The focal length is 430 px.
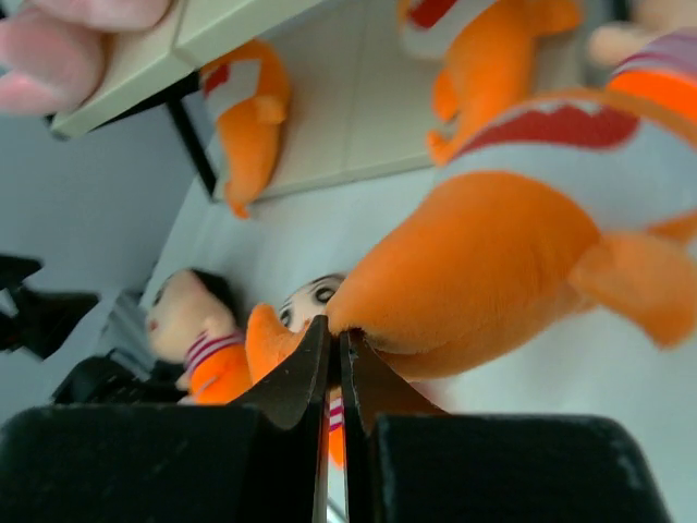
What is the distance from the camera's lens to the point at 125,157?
69.4 centimetres

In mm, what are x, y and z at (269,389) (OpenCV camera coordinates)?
(-15, 24, 83)

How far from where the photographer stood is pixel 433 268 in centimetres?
13.3

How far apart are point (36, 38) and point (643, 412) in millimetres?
510

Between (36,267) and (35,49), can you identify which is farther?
(36,267)

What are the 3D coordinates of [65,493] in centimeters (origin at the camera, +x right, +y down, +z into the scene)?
(-2.0, 1.6, 3.0)

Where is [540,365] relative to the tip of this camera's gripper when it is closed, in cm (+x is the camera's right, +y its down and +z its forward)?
(14.8, 5.5, 16.9)

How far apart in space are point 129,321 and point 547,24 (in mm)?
707

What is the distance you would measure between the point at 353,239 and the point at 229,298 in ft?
0.591

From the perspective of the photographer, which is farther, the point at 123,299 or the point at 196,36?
the point at 123,299

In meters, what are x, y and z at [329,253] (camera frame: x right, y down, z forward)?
(-0.021, -0.013, 0.477)

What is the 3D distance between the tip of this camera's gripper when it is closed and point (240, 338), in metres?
0.352

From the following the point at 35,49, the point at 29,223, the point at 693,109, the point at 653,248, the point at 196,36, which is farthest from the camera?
the point at 29,223

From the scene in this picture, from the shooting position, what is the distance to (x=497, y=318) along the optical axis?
5.37 inches

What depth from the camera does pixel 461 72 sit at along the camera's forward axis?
33.0 cm

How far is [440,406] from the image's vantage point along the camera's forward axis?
357 mm

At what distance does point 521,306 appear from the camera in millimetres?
138

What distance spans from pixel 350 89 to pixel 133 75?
0.232 meters

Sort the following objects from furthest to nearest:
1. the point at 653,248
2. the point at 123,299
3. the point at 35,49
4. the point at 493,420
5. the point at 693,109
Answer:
the point at 123,299
the point at 35,49
the point at 693,109
the point at 653,248
the point at 493,420

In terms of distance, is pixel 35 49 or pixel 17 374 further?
pixel 17 374

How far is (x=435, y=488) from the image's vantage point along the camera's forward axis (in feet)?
0.100

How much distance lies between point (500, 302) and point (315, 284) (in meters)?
0.252

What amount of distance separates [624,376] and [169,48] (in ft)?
1.281

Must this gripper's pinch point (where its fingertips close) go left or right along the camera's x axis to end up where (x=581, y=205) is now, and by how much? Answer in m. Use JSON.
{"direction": "right", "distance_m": 0.082}

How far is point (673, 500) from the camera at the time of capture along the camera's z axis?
0.256m

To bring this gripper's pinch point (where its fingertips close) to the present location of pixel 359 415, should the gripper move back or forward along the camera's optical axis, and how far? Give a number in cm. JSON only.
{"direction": "back", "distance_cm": 8.2}

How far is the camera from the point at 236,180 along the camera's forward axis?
50.6cm
